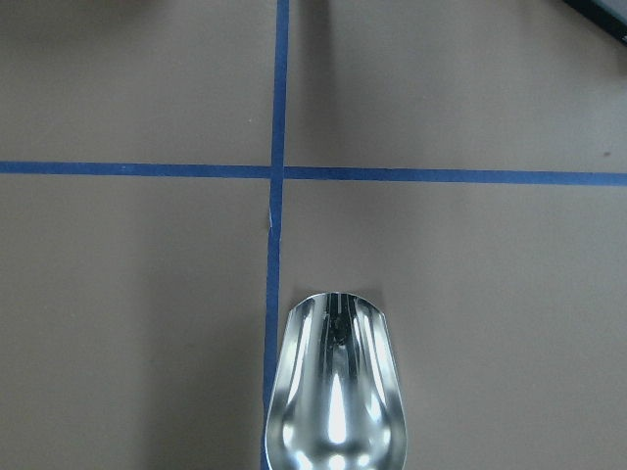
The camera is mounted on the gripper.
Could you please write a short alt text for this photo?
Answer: A shiny, curved scoop-like object is seen over a grey surface marked with crossing blue lines.
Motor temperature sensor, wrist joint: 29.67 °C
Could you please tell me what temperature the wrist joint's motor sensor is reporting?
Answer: The wrist joint's motor temperature sensor is reporting 29.67 °C.
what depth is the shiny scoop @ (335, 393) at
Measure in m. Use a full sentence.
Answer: Measured from the camera, the shiny scoop @ (335, 393) is 0.327 m away.
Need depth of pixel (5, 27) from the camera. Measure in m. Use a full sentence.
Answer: From where the picture was taken, pixel (5, 27) is about 0.372 m away.
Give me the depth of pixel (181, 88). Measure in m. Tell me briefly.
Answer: The photo places pixel (181, 88) at a depth of 0.365 m.
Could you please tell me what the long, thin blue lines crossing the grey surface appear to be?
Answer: They appear to be strips of blue tape stuck to the surface.
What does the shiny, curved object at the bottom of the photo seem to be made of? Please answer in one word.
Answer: Metal
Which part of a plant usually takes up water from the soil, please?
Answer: The roots
